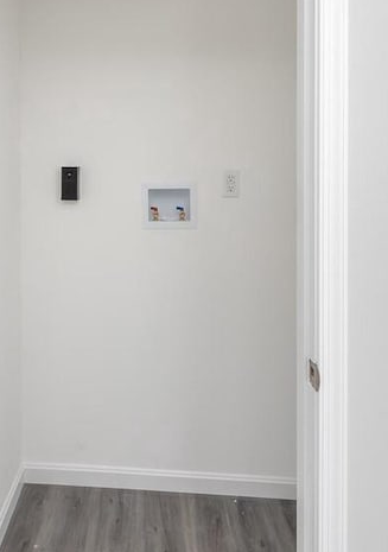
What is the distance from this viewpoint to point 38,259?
245cm

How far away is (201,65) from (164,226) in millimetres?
713

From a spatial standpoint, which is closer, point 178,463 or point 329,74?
point 329,74

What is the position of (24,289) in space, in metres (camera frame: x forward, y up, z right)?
(2.47, -0.06, -0.77)

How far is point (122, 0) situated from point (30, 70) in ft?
1.67

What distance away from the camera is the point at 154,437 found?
2593mm

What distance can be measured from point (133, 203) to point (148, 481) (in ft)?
4.09

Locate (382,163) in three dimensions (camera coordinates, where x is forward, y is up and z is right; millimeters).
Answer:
(1264, 253, 409)

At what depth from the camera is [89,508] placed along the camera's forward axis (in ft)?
7.99

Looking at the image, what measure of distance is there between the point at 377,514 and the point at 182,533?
46.0 inches

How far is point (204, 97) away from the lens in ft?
7.75

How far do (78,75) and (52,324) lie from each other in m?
1.12

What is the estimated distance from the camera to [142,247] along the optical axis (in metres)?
2.46

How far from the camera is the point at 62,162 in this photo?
2.38 m

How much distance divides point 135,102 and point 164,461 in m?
1.60

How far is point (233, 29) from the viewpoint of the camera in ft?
7.64

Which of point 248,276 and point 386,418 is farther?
point 248,276

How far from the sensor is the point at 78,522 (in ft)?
7.66

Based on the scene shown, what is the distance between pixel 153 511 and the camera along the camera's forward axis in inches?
96.8

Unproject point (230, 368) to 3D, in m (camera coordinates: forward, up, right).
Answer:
(2.56, -0.40, 0.15)

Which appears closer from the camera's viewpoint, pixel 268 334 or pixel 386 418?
pixel 386 418
